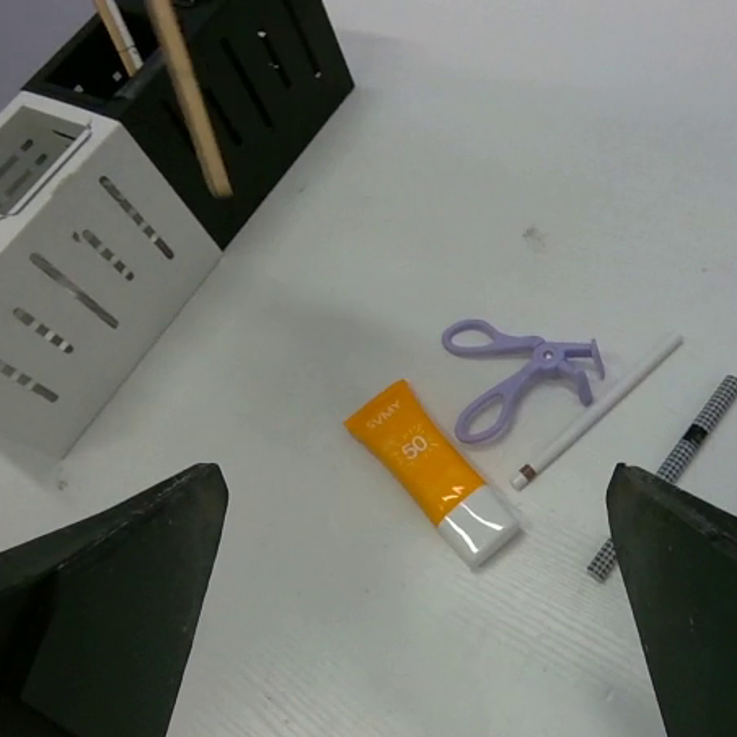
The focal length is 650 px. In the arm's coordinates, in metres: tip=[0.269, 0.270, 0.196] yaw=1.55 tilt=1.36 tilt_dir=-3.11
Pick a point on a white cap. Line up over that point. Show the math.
White cap: at (480, 525)
Spot straight below the gripper: (517, 615)
Error right in the picture ≈ -0.014 m
Error up in the picture ≈ 0.042 m
Picture right, in the arm's axes = (cos(yaw), sin(yaw)) = (cos(1.55), sin(1.55)) = (0.021, 1.000)
Picture up, in the arm's axes = (-sin(yaw), cos(yaw)) = (-1.000, 0.021)
Move = error right × picture right + error up × picture up = -0.014 × (0.021, 1.000) + 0.042 × (-1.000, 0.021) = (-0.042, -0.013) m
Goal = tip + move = (0.269, 0.270) + (-0.042, -0.013) = (0.227, 0.257) m
Length of the move = √((-0.042)² + (-0.013)²) = 0.044 m
Lined up to begin with (within 0.02 m)? 0.044 ≥ 0.02, so no
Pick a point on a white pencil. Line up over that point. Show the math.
White pencil: at (595, 411)
Spot straight below the gripper: (517, 615)
Error right in the picture ≈ 0.051 m
Error up in the picture ≈ 0.103 m
Picture right, in the arm's axes = (cos(yaw), sin(yaw)) = (cos(1.55), sin(1.55)) = (0.021, 1.000)
Picture up, in the arm's axes = (-sin(yaw), cos(yaw)) = (-1.000, 0.021)
Move = error right × picture right + error up × picture up = 0.051 × (0.021, 1.000) + 0.103 × (-1.000, 0.021) = (-0.102, 0.053) m
Goal = tip + move = (0.269, 0.270) + (-0.102, 0.053) = (0.167, 0.323) m
Length of the move = √((-0.102)² + 0.053²) = 0.115 m
Lined up to begin with (within 0.02 m)? 0.115 ≥ 0.02, so no
